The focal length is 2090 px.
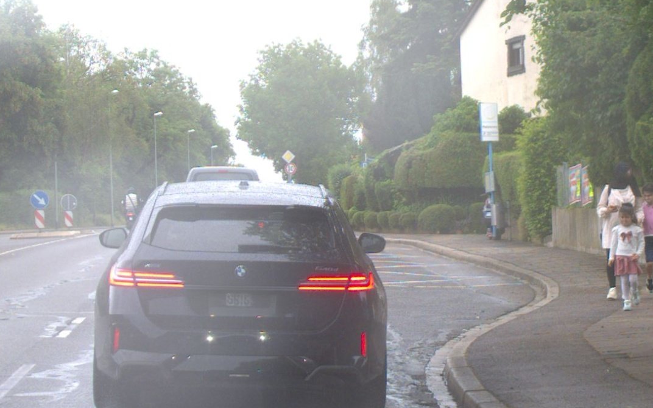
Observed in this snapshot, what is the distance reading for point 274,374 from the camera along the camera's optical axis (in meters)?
12.2

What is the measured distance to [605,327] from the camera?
20.1 metres

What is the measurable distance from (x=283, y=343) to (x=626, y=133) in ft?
69.6

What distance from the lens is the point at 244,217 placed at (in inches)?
495

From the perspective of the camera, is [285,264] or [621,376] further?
[621,376]

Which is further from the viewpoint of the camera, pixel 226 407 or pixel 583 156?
pixel 583 156

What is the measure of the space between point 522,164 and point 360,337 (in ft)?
121

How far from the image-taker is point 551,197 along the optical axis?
4486cm

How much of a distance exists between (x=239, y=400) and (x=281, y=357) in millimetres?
352

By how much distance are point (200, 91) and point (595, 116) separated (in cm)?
2677

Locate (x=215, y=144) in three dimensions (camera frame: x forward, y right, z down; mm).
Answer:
(12250, -653, -349)

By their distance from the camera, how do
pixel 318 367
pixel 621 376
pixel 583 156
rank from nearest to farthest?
1. pixel 318 367
2. pixel 621 376
3. pixel 583 156

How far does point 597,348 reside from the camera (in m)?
17.6

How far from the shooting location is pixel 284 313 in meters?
12.3

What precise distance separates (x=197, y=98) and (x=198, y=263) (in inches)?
38.4

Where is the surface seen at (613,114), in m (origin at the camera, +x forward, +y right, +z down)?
(33.34, 4.55, -1.42)

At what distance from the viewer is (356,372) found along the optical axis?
12295 millimetres

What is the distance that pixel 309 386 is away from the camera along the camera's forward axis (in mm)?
12280

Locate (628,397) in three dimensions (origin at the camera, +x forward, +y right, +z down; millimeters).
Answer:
(13746, 1978, 1260)

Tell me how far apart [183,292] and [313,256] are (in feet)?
2.61

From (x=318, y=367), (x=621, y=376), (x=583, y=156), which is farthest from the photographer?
(x=583, y=156)

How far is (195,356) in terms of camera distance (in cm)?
1227
